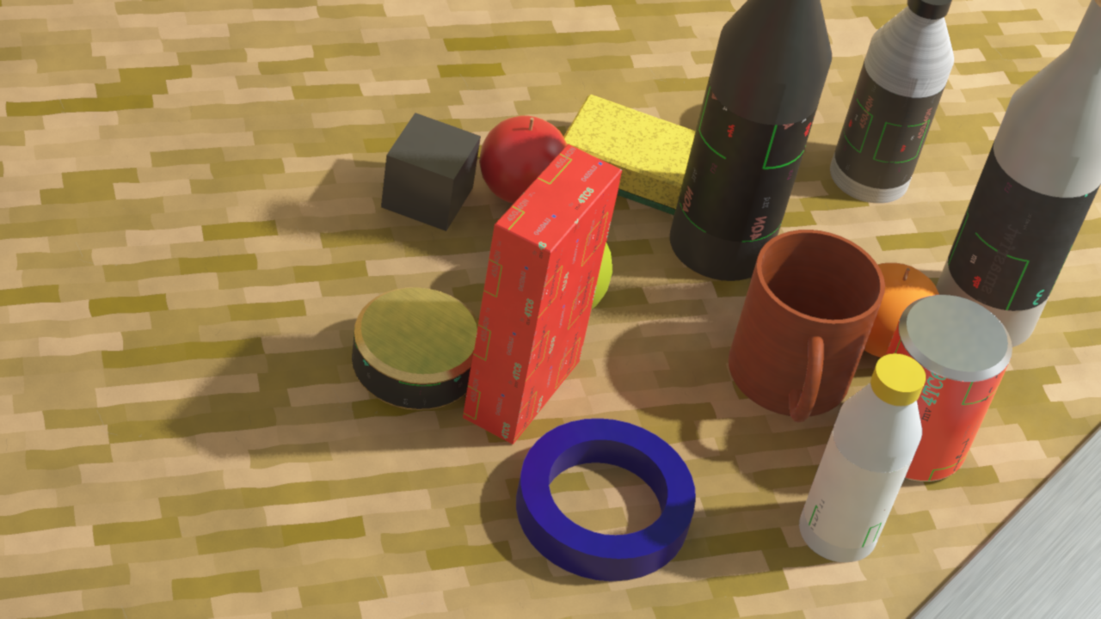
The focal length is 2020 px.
How far does the point at column 756, row 482 sit from the mug at column 795, row 344, in feet? Answer: 0.3 ft.
If you measured straight from the box at column 539, row 291 to the bottle at column 864, row 462 with a ruler, what would you get, in feet? Answer: 0.7 ft.
Which one is less deep in the scene, the point at column 882, row 64 or the bottle at column 864, row 462? Answer: The bottle at column 864, row 462.
please estimate depth for the box at column 539, row 291
[feet] Answer: 4.0 ft.
At what distance from the camera does the mug at column 795, row 344 appear, in feet? Answer: 4.3 ft.
